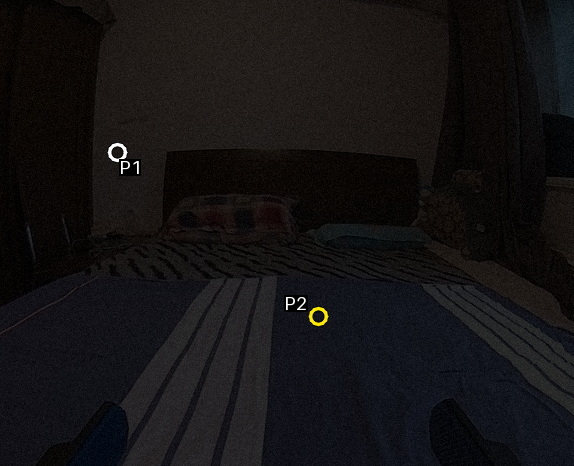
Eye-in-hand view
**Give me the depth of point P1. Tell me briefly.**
I'd estimate 2.21 m.

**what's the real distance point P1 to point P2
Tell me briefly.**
The distance is about 1.96 m.

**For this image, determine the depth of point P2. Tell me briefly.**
0.79 m, roughly.

